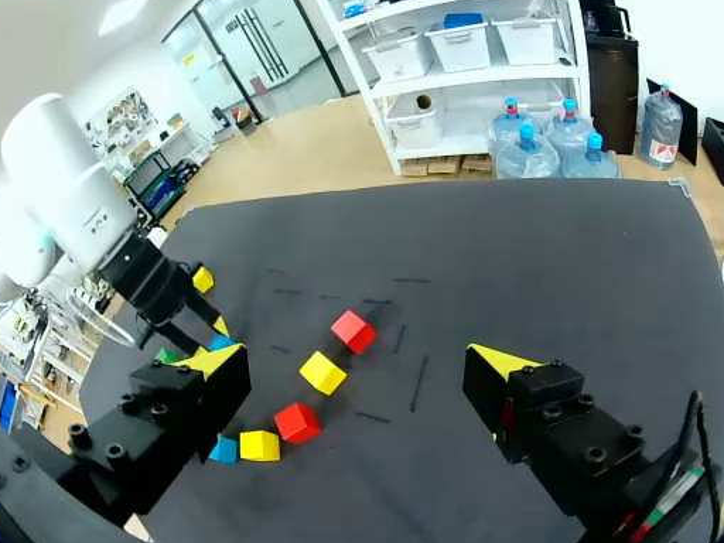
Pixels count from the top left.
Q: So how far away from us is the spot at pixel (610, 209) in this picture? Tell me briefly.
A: 10.9 inches or so.
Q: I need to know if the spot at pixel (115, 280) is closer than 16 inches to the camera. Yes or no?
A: yes
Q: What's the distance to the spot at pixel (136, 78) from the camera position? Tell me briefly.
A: Estimated at 120.1 inches.
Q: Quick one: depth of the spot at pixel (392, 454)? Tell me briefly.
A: Roughly 9.2 inches.
